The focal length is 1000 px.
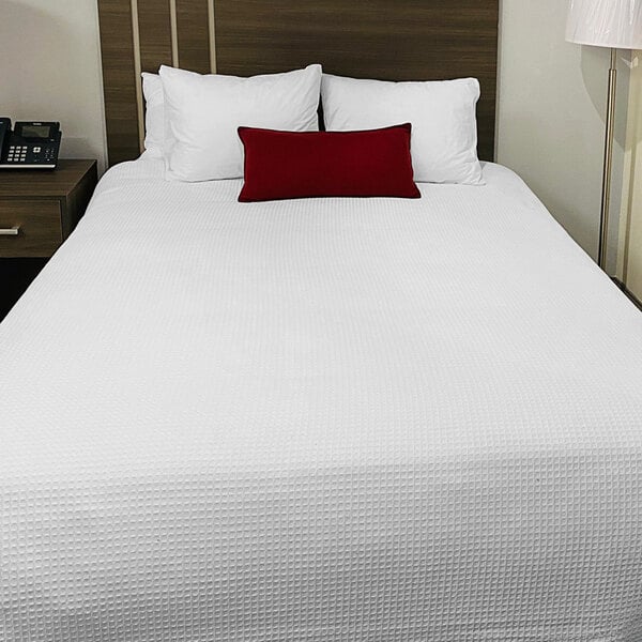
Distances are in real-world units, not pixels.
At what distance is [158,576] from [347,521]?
0.30 metres

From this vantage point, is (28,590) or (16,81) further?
(16,81)

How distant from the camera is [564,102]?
147 inches

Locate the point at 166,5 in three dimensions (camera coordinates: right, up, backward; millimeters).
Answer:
(-545, 1110, -3531)

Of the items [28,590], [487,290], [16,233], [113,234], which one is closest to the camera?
[28,590]

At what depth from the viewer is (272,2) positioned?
3.54 meters

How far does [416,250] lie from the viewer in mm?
2543

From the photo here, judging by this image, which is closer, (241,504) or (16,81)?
(241,504)

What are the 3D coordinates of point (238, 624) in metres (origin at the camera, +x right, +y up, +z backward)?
(-0.13, -0.48, -1.58)

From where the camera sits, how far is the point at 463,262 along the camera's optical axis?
2.44 m

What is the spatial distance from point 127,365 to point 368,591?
61 centimetres

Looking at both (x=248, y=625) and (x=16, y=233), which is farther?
(x=16, y=233)

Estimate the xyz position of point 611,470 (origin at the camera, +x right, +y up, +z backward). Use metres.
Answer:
(0.47, -0.24, -1.63)

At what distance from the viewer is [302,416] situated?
1.65 metres

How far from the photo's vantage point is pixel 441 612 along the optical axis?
5.32 feet

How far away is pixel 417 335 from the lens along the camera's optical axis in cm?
198

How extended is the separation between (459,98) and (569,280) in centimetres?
122

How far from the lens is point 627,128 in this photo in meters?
3.79

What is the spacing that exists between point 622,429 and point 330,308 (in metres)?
0.70

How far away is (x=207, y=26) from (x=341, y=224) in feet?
3.88

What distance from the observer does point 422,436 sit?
1623mm

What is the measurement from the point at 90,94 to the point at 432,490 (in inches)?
100

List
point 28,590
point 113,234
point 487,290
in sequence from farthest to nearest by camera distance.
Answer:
point 113,234 → point 487,290 → point 28,590
